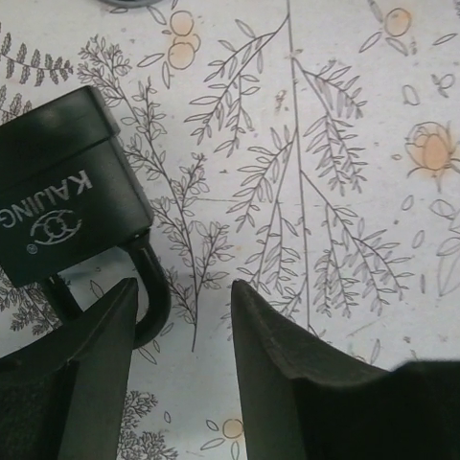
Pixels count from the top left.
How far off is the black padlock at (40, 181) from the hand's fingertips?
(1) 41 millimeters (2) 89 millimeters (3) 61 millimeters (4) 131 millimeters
3
